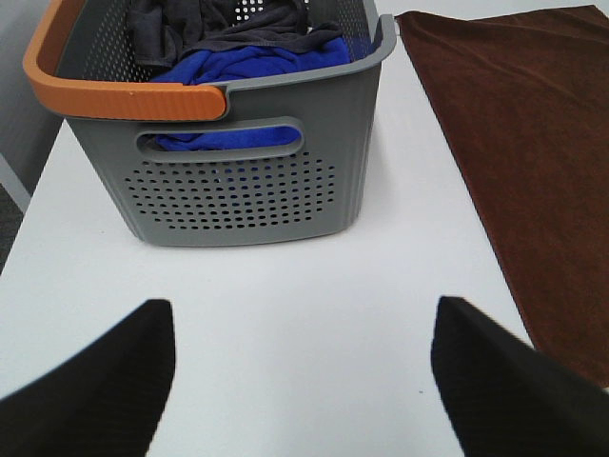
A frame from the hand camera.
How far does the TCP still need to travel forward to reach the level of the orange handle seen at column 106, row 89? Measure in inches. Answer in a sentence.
The gripper's remaining advance to be level with the orange handle seen at column 106, row 89 is 8in.
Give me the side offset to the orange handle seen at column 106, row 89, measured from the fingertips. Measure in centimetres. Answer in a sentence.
To line the gripper up with the orange handle seen at column 106, row 89, it needs to move 12cm left.
